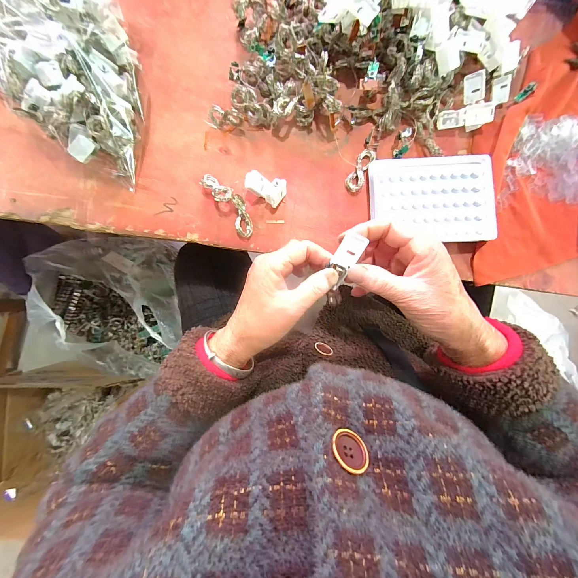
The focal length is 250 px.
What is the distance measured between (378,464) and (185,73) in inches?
17.24

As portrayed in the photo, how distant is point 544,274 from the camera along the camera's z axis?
0.298 meters

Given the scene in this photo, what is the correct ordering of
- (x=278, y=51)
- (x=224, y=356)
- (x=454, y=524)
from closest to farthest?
(x=454, y=524), (x=224, y=356), (x=278, y=51)

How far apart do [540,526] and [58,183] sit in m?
0.499

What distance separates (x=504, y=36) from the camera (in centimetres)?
26.8

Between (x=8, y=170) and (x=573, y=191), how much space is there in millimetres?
684

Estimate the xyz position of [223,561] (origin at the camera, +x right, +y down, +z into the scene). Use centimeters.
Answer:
(-3.0, 12.5, 11.4)

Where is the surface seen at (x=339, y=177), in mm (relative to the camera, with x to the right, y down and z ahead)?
(60, -133, 295)

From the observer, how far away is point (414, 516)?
0.128 metres

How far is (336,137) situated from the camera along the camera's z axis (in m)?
0.294

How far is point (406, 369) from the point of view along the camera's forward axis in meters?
0.287

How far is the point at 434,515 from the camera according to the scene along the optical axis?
5.01 inches

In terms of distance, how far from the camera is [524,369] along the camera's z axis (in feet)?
0.633

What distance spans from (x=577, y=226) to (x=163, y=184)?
49.5cm

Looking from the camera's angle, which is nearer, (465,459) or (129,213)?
(465,459)

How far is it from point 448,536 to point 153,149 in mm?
420

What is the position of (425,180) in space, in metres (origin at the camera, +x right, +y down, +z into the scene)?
(0.151, -0.121, 0.275)

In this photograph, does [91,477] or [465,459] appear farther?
[91,477]

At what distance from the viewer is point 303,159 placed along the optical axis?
11.69 inches

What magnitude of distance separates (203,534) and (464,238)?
32.9 cm

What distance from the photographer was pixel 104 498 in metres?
0.200

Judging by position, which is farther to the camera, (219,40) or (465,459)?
(219,40)

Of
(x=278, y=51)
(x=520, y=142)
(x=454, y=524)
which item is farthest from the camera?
(x=520, y=142)
